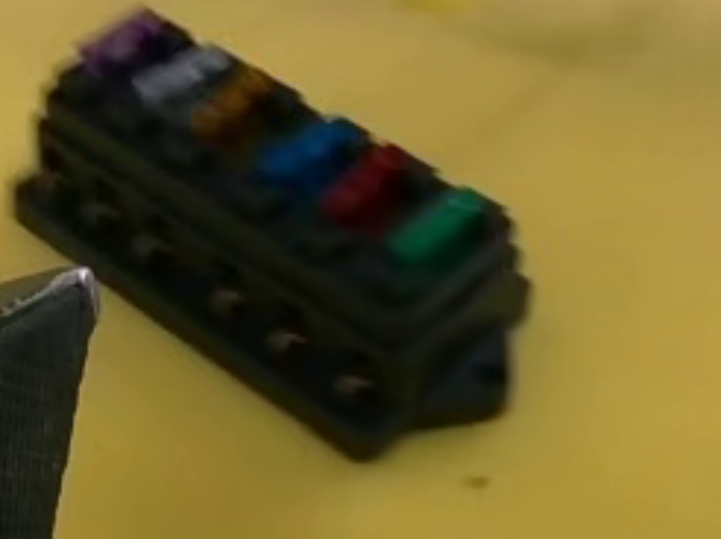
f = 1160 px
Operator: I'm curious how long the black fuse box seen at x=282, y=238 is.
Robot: 10.0 centimetres.
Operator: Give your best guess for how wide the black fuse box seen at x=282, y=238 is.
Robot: 4.9 centimetres.
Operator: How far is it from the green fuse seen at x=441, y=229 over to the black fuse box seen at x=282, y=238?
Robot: 2.7 centimetres.
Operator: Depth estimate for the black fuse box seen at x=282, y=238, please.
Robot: 19.4 centimetres.
